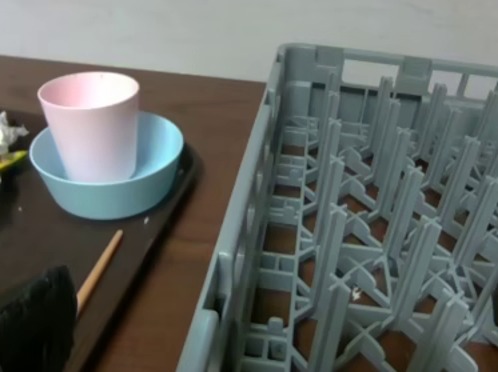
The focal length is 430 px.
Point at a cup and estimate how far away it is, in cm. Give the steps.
Location: (94, 144)
Edge pixels: (50, 127), (136, 127)
Size in the image = 136 - 50 = 86 px
Actual size ~ 6.2 cm
Distance from the camera = focal length * actual size / size in the image = 430 * 6.2 / 86 = 31.0 cm
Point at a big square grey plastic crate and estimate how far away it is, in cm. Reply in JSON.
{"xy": [379, 202], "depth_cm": 36.7}
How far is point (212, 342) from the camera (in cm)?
15.8
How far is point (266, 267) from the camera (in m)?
0.305
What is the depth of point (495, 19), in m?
0.555
